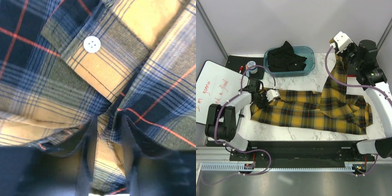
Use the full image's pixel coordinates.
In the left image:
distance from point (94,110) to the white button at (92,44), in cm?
About 6.0 cm, straight-line.
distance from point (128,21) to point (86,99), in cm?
About 7.3 cm, straight-line.
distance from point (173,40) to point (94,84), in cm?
About 6.8 cm, straight-line.
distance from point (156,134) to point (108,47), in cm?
About 8.9 cm, straight-line.
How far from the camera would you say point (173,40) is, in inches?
The camera is 4.2 in from point (173,40).
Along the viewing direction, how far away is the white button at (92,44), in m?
The depth is 0.122 m.
